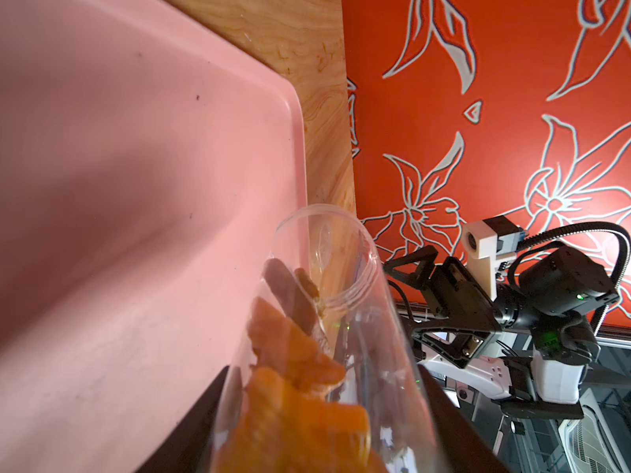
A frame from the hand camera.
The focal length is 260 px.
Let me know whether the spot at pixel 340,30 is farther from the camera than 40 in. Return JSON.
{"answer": false}

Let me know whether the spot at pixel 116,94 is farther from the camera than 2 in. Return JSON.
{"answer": true}

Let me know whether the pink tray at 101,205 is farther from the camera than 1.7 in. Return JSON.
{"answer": true}

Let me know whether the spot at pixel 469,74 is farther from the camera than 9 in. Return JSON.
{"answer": true}

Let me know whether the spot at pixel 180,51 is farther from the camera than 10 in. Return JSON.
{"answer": false}

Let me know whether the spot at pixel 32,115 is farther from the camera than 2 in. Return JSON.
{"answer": true}

